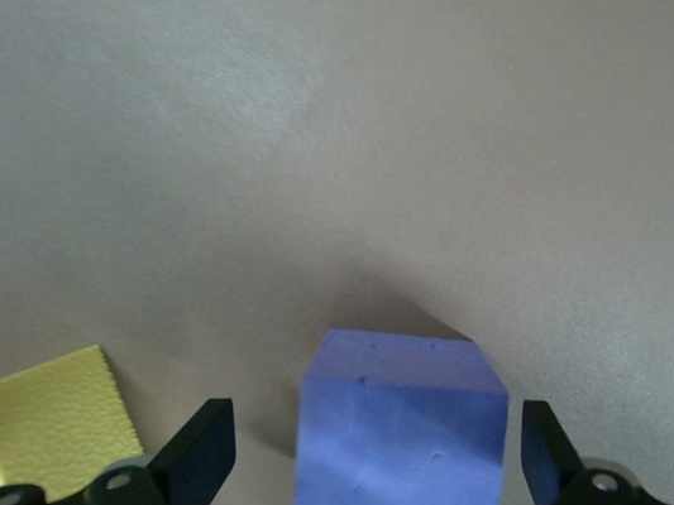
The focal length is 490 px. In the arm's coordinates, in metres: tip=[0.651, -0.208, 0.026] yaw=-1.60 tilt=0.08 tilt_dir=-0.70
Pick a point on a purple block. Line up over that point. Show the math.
Purple block: at (397, 442)
Spot straight below the gripper: (377, 431)
Error right in the picture ≈ 0.006 m
Error up in the picture ≈ 0.007 m (measured in the arm's xy plane; from this camera angle, the point appears below the landing spot)
Picture right, in the arm's axes = (cos(yaw), sin(yaw)) = (cos(-1.60), sin(-1.60)) = (-0.029, -1.000)
Picture up, in the arm's axes = (-sin(yaw), cos(yaw)) = (1.000, -0.029)
Move = error right × picture right + error up × picture up = 0.006 × (-0.029, -1.000) + 0.007 × (1.000, -0.029) = (0.007, -0.006) m
Target = tip + move = (0.651, -0.208) + (0.007, -0.006) = (0.658, -0.214) m
Length of the move = √(0.007² + (-0.006)²) = 0.009 m
Already lined up (within 0.02 m)? 0.009 < 0.02, so yes
